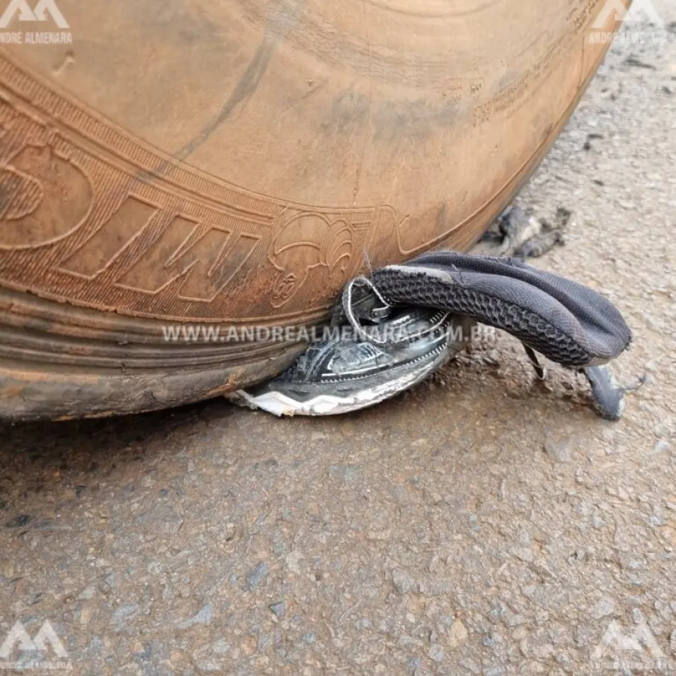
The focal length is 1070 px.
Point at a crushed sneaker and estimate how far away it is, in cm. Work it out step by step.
Position in the image: (429, 335)
Opposite edges: (236, 395), (615, 308)
Span in the image = sqrt((615 - 236)^2 + (395 - 308)^2) = 389 px
Real span ≈ 26.0 cm
Depth = focal length * real span / span in the image = 1070 * 26.0 / 389 = 71.5 cm
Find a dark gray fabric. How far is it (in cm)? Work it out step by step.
Position in the image: (514, 303)
Opposite edges: (374, 271), (631, 339)
Span in the image = sqrt((631 - 374)^2 + (339 - 271)^2) = 266 px
Real span ≈ 17.5 cm
Depth = focal length * real span / span in the image = 1070 * 17.5 / 266 = 70.4 cm
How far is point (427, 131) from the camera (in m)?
0.699
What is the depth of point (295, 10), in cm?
60.1
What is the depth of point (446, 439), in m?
0.707
